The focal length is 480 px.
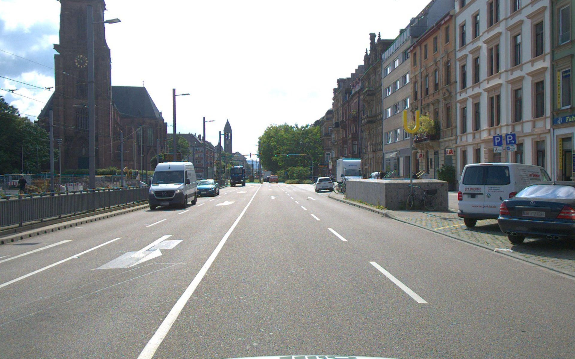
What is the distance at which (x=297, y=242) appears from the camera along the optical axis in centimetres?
1178

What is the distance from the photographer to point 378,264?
8.87 meters

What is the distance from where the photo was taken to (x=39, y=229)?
1593 cm

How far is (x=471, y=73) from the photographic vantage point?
3985 centimetres

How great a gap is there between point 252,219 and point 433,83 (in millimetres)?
35830

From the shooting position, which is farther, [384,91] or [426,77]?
[384,91]

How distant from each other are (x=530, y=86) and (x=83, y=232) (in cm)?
2786

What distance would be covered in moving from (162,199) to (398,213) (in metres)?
13.5

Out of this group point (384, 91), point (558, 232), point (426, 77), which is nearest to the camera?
point (558, 232)

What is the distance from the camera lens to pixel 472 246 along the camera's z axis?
11.4 metres

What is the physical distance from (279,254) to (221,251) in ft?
4.44

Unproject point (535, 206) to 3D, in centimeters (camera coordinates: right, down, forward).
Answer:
(546, 64, 1088)

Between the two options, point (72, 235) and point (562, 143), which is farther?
point (562, 143)

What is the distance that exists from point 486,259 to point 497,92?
28.6m

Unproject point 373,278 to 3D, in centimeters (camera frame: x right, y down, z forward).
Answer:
(127, 151, 753)

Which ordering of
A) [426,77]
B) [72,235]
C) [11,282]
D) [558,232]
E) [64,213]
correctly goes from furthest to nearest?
[426,77] > [64,213] > [72,235] > [558,232] > [11,282]

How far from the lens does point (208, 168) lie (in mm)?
64193

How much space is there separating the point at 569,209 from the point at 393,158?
53227mm

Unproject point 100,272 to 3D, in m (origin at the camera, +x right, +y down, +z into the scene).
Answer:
(-3.40, 1.62, 8.58)

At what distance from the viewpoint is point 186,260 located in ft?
30.7

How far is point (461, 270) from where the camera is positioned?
8.35 metres

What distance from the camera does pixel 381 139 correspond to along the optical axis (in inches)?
2747

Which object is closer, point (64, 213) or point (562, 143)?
point (64, 213)
